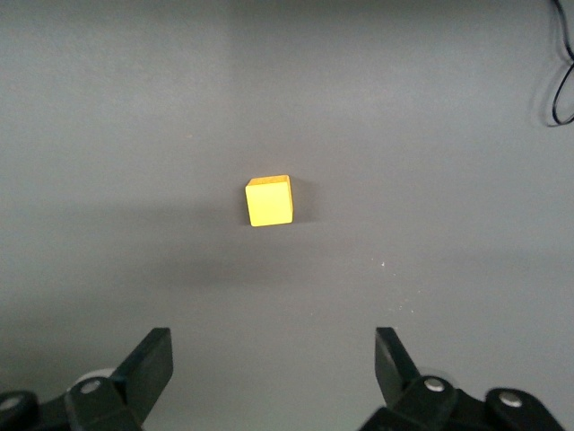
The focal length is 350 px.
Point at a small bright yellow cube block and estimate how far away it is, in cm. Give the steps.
Location: (270, 202)
Edge pixels: (248, 203), (290, 198)
Size in pixels = √((290 − 248)² + (203 − 198)²) = 42 px
Physical size ≈ 5.1 cm
Depth = focal length × physical size ÷ size in pixels = 350 × 5.1 ÷ 42 = 42.5 cm
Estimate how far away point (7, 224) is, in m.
0.481
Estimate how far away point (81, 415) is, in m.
0.091
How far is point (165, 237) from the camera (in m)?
0.481
